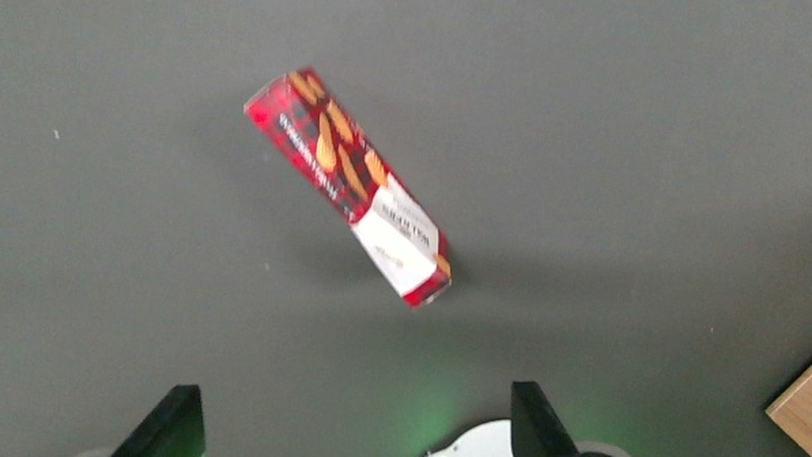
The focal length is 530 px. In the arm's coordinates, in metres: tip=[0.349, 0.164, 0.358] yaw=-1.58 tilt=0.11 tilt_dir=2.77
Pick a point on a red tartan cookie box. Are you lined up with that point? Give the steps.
Red tartan cookie box: at (295, 110)
Going straight down, the gripper lands at: (390, 177)
Gap right in the picture: about -0.066 m
Gap up in the picture: about 0.068 m
Picture right, in the arm's axes = (cos(yaw), sin(yaw)) = (cos(-1.58), sin(-1.58)) = (-0.009, -1.000)
Picture up, in the arm's axes = (-sin(yaw), cos(yaw)) = (1.000, -0.009)
Move = gap right * picture right + gap up * picture up = -0.066 * (-0.009, -1.000) + 0.068 * (1.000, -0.009) = (0.069, 0.065) m
Goal = tip + move = (0.349, 0.164) + (0.069, 0.065) = (0.418, 0.229) m
Distance to move = sqrt(0.069^2 + 0.065^2) = 0.095 m
Lined up (within 0.02 m)? 0.095 >= 0.02, so no
